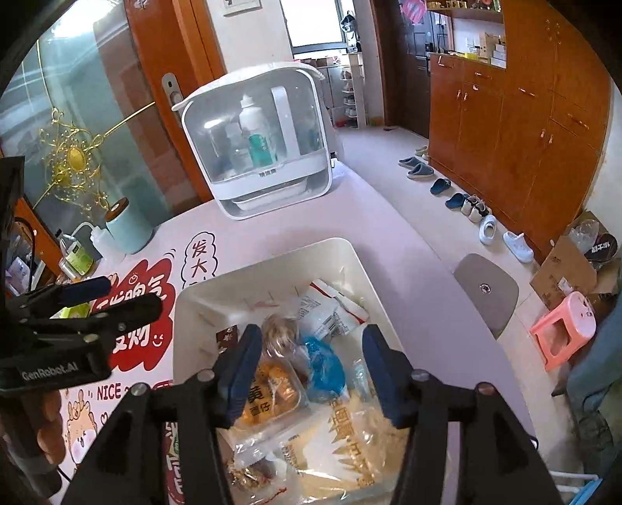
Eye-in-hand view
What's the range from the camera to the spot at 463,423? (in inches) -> The spot at 463,423 has a depth from the camera of 2.4 inches.
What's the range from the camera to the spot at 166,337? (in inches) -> The spot at 166,337 has a depth from the camera of 13.7 inches.
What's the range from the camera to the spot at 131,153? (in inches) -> The spot at 131,153 has a depth from the camera of 17.9 inches.
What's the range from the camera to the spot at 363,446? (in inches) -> The spot at 363,446 has a depth from the camera of 6.6 inches.
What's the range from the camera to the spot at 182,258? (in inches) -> The spot at 182,258 has a depth from the camera of 18.4 inches.
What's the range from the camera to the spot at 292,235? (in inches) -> The spot at 292,235 has a depth from the camera of 17.5 inches.
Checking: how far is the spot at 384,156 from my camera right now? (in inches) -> The spot at 384,156 sits 80.5 inches from the camera.
